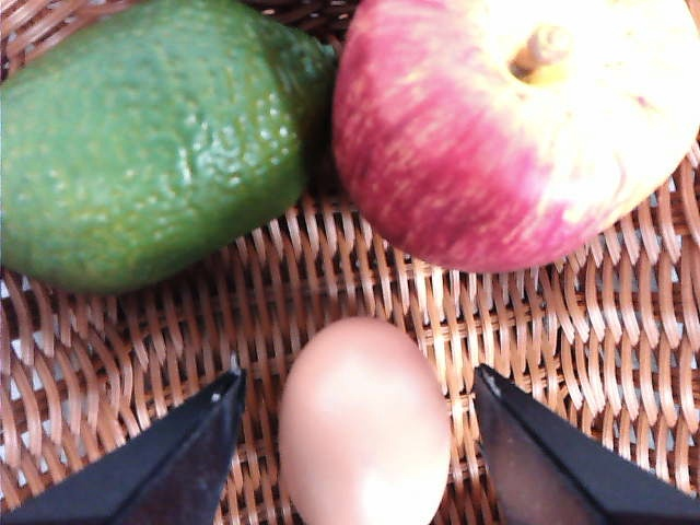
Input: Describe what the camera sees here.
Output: The camera looks down at a woven surface, like a wicker basket, with several food items on it. A green item with bumpy skin and a red and yellow apple are at the top, and a brown egg is below them. Two dark gripper fingers reach in from the bottom, one on each side of the egg.
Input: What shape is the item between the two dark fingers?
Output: It is a smooth oval.
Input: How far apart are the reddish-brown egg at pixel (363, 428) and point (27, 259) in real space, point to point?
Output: About 7.8 centimetres
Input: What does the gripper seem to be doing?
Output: It seems to be getting ready to pick up the item between its open fingers.
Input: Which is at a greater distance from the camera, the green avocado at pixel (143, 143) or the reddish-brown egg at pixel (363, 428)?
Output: The reddish-brown egg
